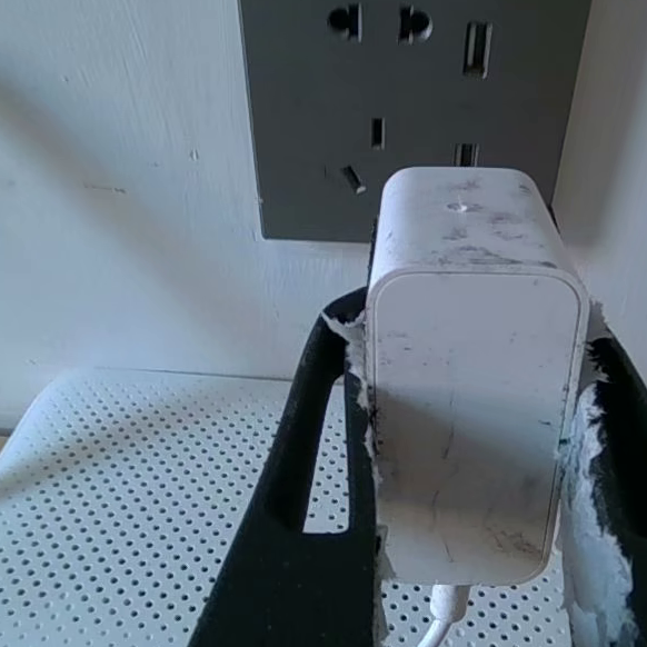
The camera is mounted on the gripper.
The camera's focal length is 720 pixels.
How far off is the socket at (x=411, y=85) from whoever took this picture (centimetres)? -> 20.0 centimetres
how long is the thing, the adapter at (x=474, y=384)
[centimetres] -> 7.0 centimetres
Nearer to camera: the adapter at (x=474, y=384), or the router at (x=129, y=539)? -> The adapter
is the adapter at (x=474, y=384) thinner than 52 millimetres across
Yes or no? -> Yes
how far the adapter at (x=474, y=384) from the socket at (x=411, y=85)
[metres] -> 0.127 metres
